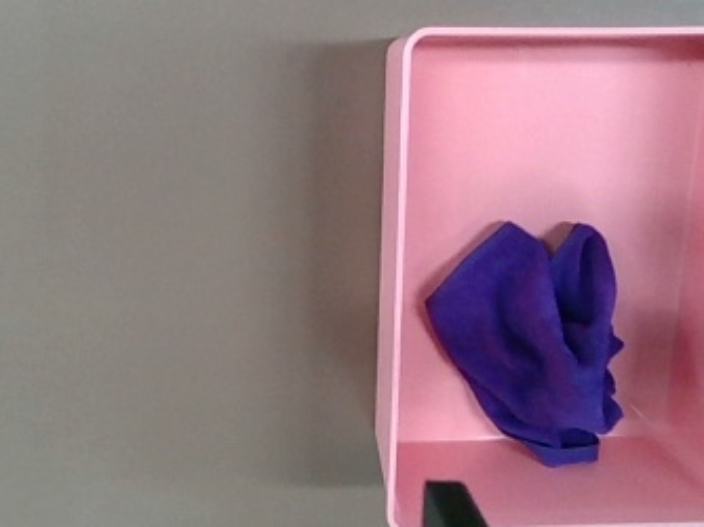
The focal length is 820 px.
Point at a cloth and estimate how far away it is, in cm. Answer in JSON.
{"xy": [519, 315], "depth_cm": 55.3}
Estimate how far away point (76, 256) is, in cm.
58.3
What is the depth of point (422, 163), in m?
0.572
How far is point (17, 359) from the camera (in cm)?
60.1
